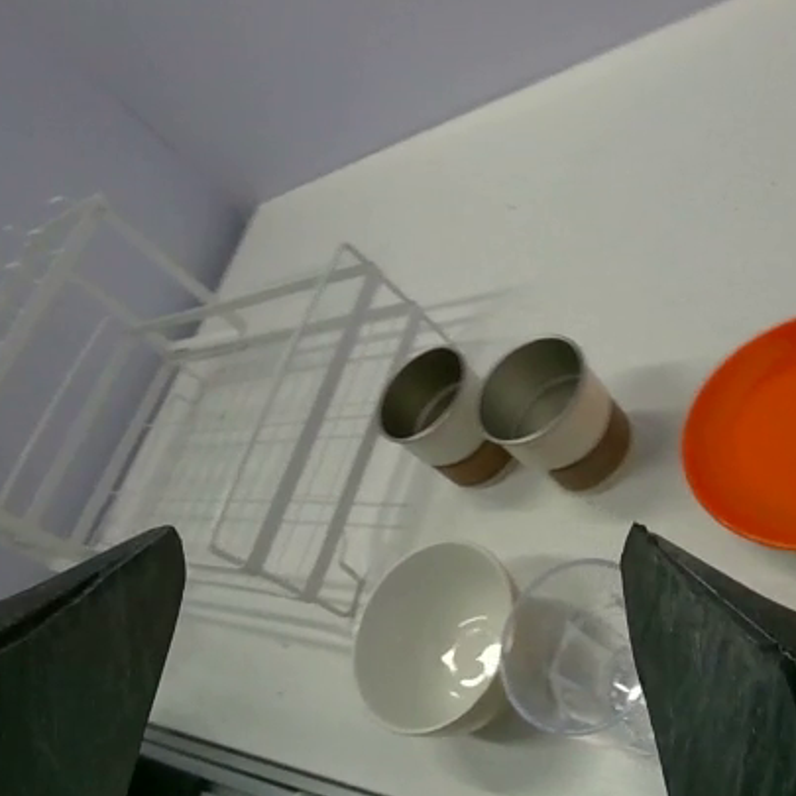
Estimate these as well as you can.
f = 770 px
Prompt: Does the cup measure under 0.031 metres across? Return a boolean.
Response: False

Prompt: Would moving the cup left or right bring it to the horizontal centre of the image?
Response: Left.

